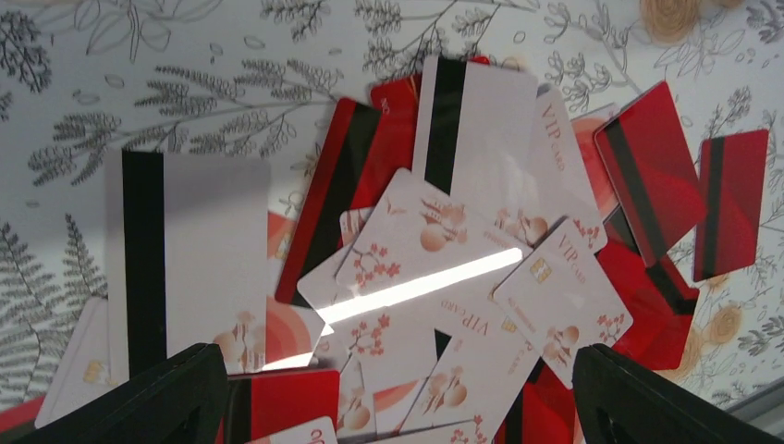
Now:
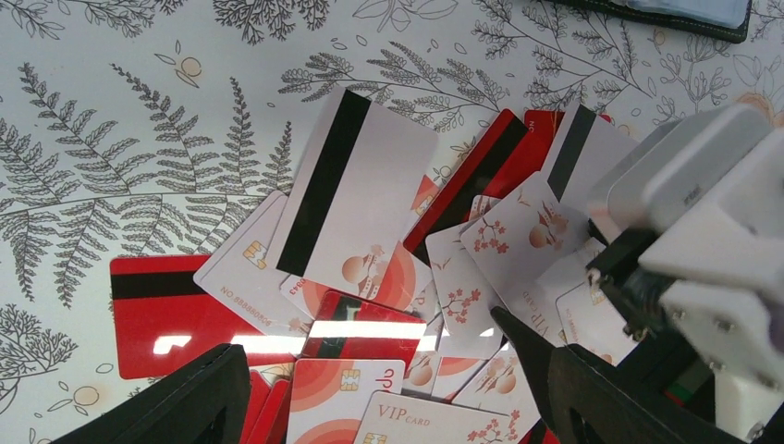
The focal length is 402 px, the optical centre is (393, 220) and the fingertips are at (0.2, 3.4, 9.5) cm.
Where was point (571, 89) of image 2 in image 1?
[424, 38]
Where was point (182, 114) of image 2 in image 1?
out of view
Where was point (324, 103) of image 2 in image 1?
[103, 176]
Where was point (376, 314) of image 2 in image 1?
[275, 384]
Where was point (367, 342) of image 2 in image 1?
[276, 414]
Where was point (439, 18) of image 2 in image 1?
[209, 14]
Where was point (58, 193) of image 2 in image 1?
out of view
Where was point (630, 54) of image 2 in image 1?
out of view
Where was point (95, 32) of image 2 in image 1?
out of view
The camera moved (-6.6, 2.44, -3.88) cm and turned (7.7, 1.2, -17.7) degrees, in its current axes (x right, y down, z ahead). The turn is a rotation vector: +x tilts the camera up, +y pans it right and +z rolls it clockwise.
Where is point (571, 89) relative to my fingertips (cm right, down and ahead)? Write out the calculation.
Match in image 1: (424, 38)
Lens distortion: small
With the camera's turn undone = (424, 38) rotated by (-7.7, -1.2, 17.7) degrees = (458, 115)
Disparity in x = 458 - 571 = -113 px
Pixels from centre = 458 - 393 = 65 px
Depth = (focal length * move right - pixels from centre * move ahead) / disparity = (402 * (-6.6) - 65 * (-3.88)) / (-113) = (-2653.2 - (-252.2)) / (-113) = -2401 / (-113) = 21.2 cm
Right of the camera = (x - centre x) * depth / focal length = (571 - 393) * 21.2 / 402 = 9.4 cm
Down from the camera = (y - centre y) * depth / focal length = (89 - 220) * 21.2 / 402 = -6.9 cm
From the fingertips = (right, down, depth) - fingertips = (9.4, -6.9, 21.2) - (0.2, 3.4, 9.5) = (9.2, -10.3, 11.7) cm
Would closing now pinch that exact spot? no
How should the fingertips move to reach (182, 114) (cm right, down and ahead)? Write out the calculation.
Match in image 1: out of view, so can't triangulate
Depth by eye ~ 16.1 cm
Right of the camera ~ -8.6 cm
Down from the camera ~ -4.3 cm
From the fingertips = (right, down, depth) - fingertips = (-8.6, -4.3, 16.1) - (0.2, 3.4, 9.5) = (-8.8, -7.7, 6.6) cm
Would closing now pinch that exact spot? no
